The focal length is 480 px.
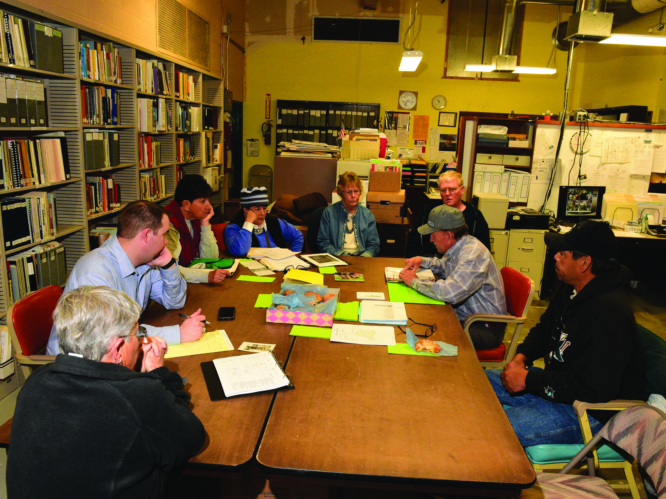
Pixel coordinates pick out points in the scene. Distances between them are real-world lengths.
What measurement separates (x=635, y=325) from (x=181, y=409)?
1775mm

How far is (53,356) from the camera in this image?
79.1 inches

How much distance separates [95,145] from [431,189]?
4107 mm

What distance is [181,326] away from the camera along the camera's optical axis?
2.05 metres

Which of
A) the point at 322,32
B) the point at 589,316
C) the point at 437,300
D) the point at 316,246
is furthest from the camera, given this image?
the point at 322,32

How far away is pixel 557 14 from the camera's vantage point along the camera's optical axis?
26.1 ft

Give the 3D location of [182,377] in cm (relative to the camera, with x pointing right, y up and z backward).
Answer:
(-52, -44, -165)

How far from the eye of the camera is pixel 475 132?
5793mm

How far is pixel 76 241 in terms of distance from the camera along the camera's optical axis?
368 cm

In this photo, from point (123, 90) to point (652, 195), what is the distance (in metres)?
5.78

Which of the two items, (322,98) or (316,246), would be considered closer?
(316,246)

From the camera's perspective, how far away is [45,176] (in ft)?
10.6

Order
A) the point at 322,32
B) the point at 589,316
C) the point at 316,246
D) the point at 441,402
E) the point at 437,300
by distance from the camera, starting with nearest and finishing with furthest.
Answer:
the point at 441,402
the point at 589,316
the point at 437,300
the point at 316,246
the point at 322,32

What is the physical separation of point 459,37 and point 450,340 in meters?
7.35

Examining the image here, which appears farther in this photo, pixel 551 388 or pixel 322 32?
pixel 322 32

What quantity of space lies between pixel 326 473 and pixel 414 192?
569 cm

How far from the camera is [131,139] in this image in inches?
173

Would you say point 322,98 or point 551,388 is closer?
point 551,388

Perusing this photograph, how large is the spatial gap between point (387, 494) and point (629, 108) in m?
5.86

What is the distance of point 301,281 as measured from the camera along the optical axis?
2819 millimetres

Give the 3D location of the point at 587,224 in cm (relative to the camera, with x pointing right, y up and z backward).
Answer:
(112, 11, -211)

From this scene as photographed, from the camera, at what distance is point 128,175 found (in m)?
4.47

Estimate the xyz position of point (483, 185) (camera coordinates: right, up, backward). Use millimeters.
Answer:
(1840, 789, -5851)
